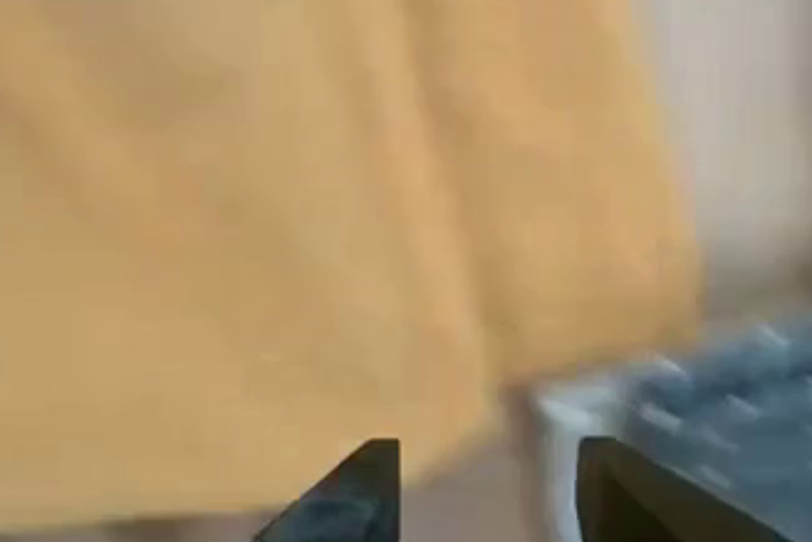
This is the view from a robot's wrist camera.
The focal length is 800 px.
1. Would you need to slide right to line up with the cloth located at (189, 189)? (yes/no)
no
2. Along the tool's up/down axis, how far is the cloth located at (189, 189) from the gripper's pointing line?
2.3 centimetres up
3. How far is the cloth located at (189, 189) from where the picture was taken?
20.3 centimetres
